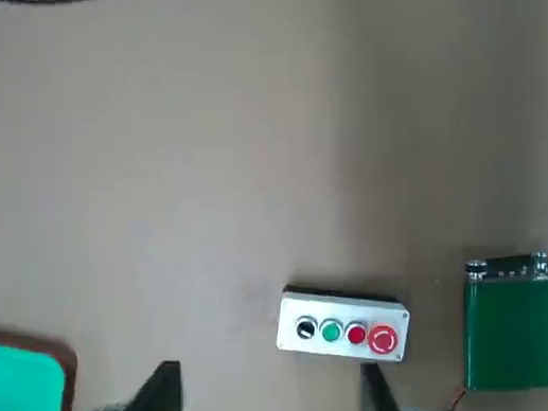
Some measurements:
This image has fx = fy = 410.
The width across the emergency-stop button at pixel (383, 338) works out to 0.038 meters.
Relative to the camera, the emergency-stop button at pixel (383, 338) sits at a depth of 0.526 meters.
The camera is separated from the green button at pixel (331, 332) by 0.535 meters.
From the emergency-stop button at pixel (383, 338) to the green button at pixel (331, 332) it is 0.067 meters.
